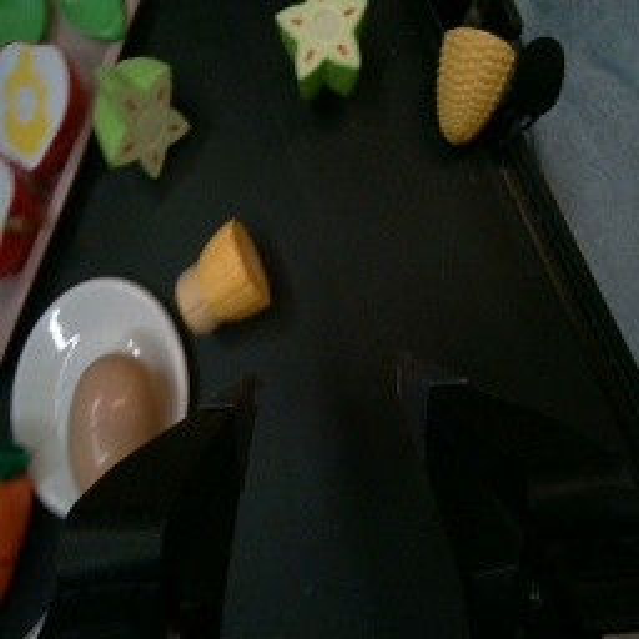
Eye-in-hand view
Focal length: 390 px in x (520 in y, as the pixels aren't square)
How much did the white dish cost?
Can't tell from the photo.
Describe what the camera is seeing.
Several toy foods sit on and around a dark surface, including two green star-shaped slices, a yellow corn cob and a small yellow-orange piece with a paler end. A white dish with a brown egg is on the left, near an orange carrot-like item and some red pieces. Two dark gripper fingers reach in from the bottom.
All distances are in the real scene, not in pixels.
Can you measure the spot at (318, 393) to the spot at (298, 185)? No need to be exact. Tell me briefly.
Looks like 9cm.
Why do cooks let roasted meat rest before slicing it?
Resting helps the meat hold on to its juices when it is cut.
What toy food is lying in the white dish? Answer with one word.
Egg
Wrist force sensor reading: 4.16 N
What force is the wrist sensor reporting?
4.16 N
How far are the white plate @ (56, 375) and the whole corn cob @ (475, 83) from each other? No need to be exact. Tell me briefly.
Around 27cm, point to point.
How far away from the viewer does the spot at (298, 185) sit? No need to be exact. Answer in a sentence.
The camera is 24cm from the spot at (298, 185).
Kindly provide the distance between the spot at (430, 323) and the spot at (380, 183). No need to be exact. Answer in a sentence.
It comes to 7cm.
